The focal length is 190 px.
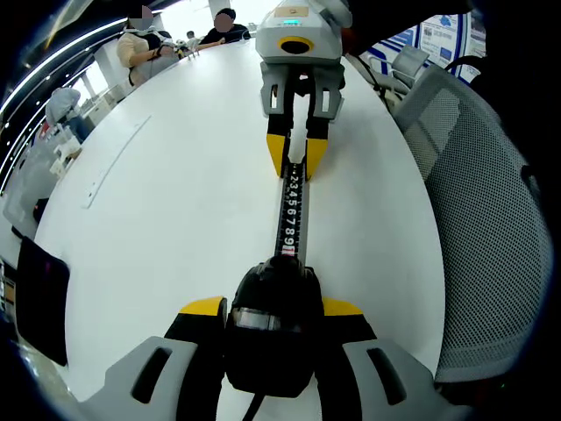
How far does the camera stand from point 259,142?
25.8 cm

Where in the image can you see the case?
(273, 325)

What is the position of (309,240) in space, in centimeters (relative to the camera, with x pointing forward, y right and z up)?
(18.2, 3.4, -2.9)

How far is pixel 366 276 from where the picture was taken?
15.8 cm

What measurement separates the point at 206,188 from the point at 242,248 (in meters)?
0.097

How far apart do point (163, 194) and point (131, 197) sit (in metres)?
0.071

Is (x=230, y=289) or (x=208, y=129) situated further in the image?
(x=208, y=129)

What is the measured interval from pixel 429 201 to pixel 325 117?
0.179 m

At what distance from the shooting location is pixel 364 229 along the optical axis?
0.182m

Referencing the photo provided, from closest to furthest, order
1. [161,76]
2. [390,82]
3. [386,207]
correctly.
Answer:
[386,207]
[161,76]
[390,82]

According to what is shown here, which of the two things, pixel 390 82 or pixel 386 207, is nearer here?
pixel 386 207

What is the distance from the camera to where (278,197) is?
209 mm

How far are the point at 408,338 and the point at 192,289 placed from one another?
0.757 ft

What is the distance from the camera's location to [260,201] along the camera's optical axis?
0.209m

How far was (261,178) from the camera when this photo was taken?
22.5 cm

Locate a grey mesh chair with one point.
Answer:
(491, 220)

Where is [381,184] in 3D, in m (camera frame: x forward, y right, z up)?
(0.207, 0.135, 0.035)

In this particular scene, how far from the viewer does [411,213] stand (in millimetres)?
184

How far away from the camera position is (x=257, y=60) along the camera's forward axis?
1.717 feet
